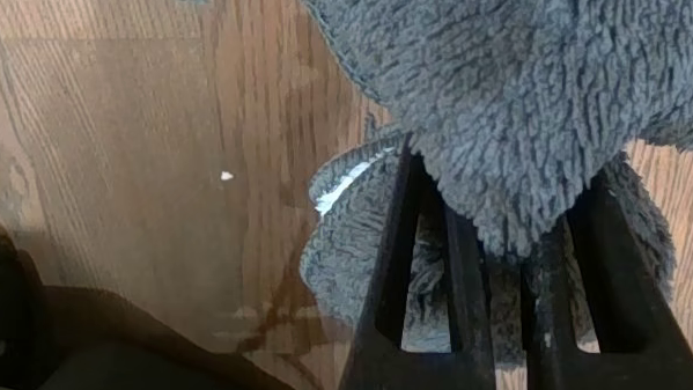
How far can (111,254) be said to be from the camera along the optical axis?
0.54 metres

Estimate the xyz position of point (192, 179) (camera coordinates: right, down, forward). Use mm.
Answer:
(-100, -12, 504)

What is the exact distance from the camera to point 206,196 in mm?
509

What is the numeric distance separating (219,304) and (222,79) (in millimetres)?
173

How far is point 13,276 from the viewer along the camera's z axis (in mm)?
530

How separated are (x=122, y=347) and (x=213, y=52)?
0.21 meters

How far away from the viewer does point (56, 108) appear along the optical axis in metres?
0.49

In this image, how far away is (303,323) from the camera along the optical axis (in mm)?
553

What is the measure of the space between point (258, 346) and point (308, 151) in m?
0.17

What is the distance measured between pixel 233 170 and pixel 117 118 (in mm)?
78

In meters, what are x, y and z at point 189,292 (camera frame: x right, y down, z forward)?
(-0.110, 0.067, 0.550)

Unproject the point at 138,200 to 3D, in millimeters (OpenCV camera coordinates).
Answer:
(-137, 2, 517)

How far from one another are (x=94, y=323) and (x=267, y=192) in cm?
17.6

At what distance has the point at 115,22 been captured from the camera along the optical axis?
0.46m

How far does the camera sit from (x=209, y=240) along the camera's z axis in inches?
20.72

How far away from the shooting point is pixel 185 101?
1.564 feet

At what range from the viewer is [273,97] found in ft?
1.54
